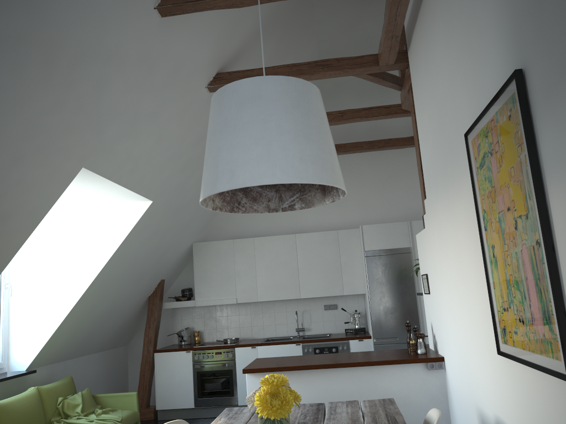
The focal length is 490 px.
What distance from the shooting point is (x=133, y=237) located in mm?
5273

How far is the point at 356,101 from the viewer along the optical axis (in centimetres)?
765

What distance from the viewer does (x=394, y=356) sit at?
4261 millimetres

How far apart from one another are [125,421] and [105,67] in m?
3.47

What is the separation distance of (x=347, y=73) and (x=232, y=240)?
3303 mm

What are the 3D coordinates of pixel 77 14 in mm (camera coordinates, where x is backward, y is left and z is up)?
(-2811, 1181, 1136)

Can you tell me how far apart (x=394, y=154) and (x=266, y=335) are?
10.9 ft

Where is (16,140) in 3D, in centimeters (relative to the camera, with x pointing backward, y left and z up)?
(-300, 163, 44)

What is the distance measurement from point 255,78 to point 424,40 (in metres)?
2.03

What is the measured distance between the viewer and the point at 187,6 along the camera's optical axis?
334cm

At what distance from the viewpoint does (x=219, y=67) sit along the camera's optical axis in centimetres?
462

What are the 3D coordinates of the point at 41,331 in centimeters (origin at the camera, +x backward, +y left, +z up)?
(-506, 250, -123)

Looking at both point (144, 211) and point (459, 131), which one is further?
point (144, 211)

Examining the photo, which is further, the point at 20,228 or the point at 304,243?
the point at 304,243

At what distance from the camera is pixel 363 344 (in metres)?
6.33

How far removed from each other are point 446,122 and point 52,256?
415cm

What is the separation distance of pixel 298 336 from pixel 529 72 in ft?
18.8

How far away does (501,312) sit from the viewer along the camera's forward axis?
7.83 feet

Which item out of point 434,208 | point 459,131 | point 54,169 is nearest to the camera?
point 459,131

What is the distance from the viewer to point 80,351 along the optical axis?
5976mm

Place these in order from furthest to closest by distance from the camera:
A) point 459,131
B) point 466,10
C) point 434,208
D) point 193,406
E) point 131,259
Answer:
point 193,406 > point 131,259 > point 434,208 > point 459,131 > point 466,10

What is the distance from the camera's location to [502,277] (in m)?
2.33

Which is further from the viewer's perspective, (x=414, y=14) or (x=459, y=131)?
(x=414, y=14)
